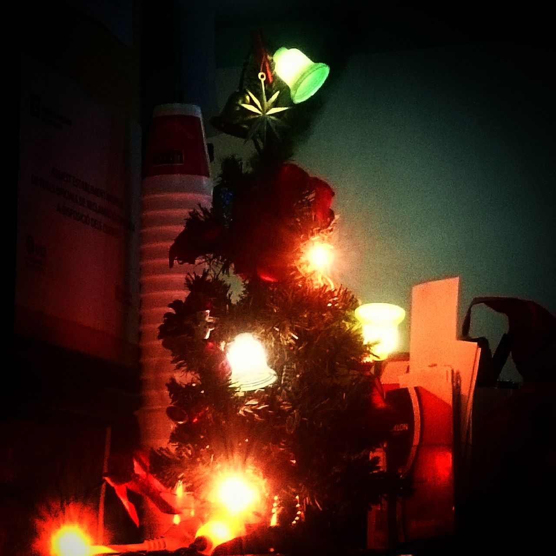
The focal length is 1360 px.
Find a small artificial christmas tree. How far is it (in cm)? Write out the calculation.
Pixel: (268, 341)
Endpoints: (256, 37), (268, 547)
Size in the image = √((268 - 256)² + (547 - 37)²) = 510 px
Real size ≈ 44.3 cm
Depth = focal length × real size / size in the image = 1360 × 44.3 / 510 = 118.1 cm
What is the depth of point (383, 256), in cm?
169.1
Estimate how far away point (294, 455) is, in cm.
116.3
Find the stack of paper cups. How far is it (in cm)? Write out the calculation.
Pixel: (160, 232)
Endpoints: (148, 446), (179, 104)
Size in the image = √((179 - 148)² + (446 - 104)²) = 343 px
Real size ≈ 34.5 cm
Depth = focal length × real size / size in the image = 1360 × 34.5 / 343 = 136.8 cm
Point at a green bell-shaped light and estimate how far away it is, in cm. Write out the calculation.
Pixel: (299, 73)
Endpoints: (276, 51), (317, 90)
Size in the image = √((317 - 276)² + (90 - 51)²) = 57 px
Real size ≈ 5.6 cm
Depth = focal length × real size / size in the image = 1360 × 5.6 / 57 = 133.6 cm
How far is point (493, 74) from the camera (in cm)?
167.0
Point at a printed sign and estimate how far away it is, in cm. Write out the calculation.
Pixel: (75, 215)
Endpoints: (64, 77), (84, 351)
Size in the image = √((84 - 64)² + (351 - 77)²) = 275 px
Real size ≈ 26.8 cm
Depth = focal length × real size / size in the image = 1360 × 26.8 / 275 = 132.5 cm
